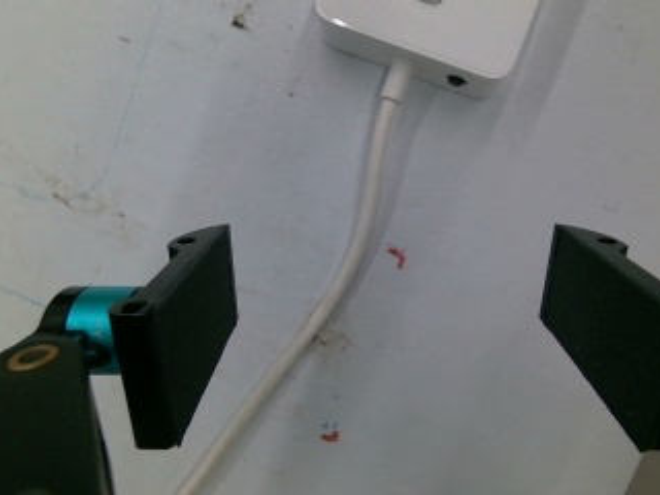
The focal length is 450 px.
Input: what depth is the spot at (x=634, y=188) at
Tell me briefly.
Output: Around 20.0 cm.
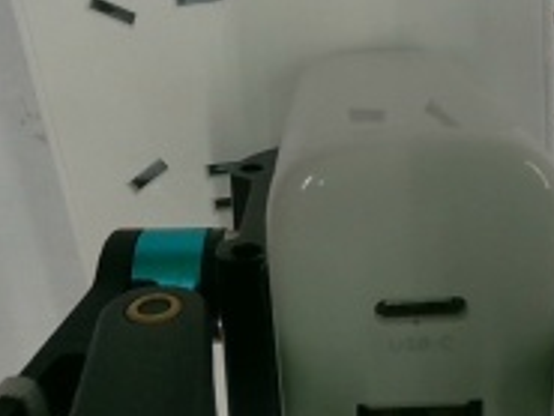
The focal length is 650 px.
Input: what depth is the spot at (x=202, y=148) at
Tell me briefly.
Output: Around 11.2 cm.
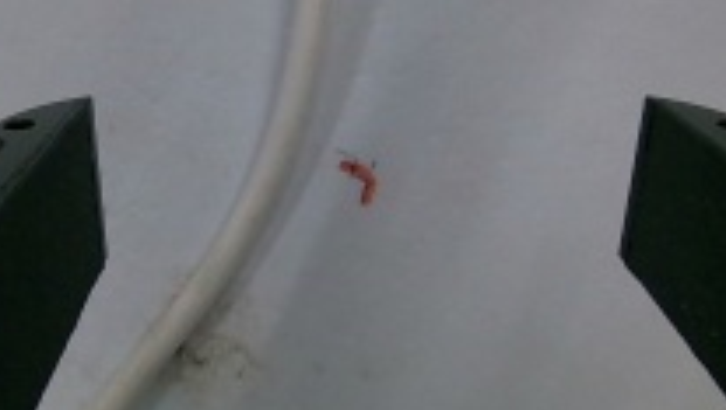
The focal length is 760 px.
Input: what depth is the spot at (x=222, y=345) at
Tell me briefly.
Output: Around 17.5 cm.
